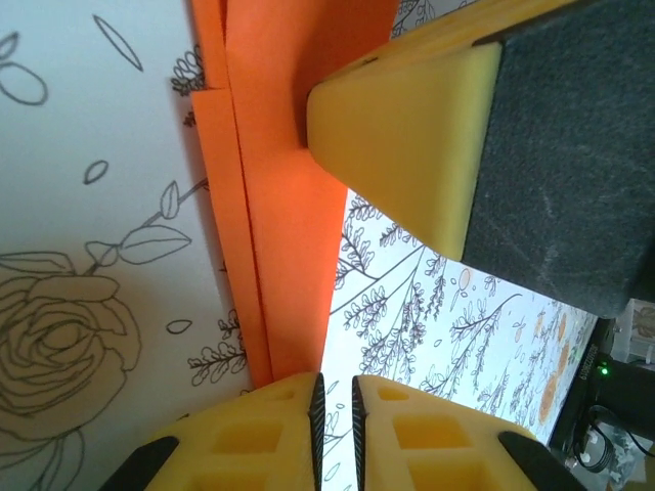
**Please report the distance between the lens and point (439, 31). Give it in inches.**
3.0

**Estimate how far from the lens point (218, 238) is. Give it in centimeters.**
7.6

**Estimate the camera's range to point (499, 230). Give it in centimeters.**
6.6

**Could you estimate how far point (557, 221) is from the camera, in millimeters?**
64

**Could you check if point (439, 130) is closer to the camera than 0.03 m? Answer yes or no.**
no

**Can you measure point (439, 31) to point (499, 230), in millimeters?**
40

